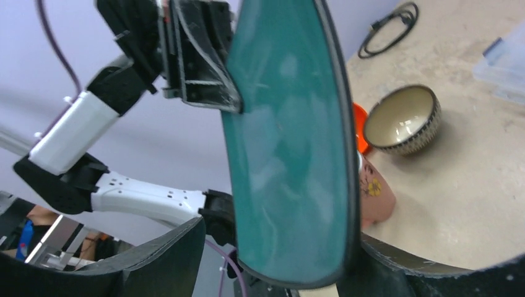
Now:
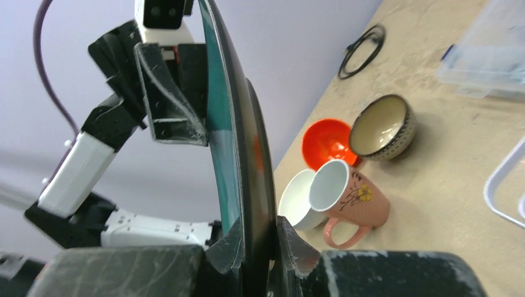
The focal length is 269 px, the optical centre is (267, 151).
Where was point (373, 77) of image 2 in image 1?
[397, 61]
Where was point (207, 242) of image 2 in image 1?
[200, 211]
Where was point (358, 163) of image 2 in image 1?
[368, 152]
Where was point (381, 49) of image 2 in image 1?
[411, 31]
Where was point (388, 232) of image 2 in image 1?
[390, 230]
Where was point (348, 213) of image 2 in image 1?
hidden
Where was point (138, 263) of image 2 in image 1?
on the gripper
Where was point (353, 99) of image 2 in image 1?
[371, 82]
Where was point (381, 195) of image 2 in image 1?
[390, 191]
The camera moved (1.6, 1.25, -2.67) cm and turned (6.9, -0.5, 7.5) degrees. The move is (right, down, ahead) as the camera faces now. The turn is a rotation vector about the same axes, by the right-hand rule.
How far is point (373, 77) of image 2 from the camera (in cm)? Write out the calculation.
In image 1: (397, 61)
Lens distortion: small
Without the rotation = (397, 61) rotated by (-6.9, 0.5, -7.5) degrees = (385, 80)
Parallax in x = 385 - 373 = 12 px
Pixels from centre = 385 - 267 = 118 px
Depth = (focal length · move right - pixels from centre · move ahead) / parallax = (269 · 1.6 - 118 · (-2.67)) / 12 = (430.4 - (-315.06)) / 12 = 745.46 / 12 = 62.1 cm
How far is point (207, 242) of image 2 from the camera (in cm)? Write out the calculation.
In image 1: (200, 211)
Lens distortion: small
Without the rotation = (200, 211) rotated by (-6.9, 0.5, -7.5) degrees = (211, 254)
Parallax in y = 254 - 242 = 12 px
Pixels from centre = 254 - 151 = 103 px
Depth = (focal length · move down - pixels from centre · move ahead) / parallax = (269 · 1.25 - 103 · (-2.67)) / 12 = (336.25 - (-275.01)) / 12 = 611.26 / 12 = 50.9 cm
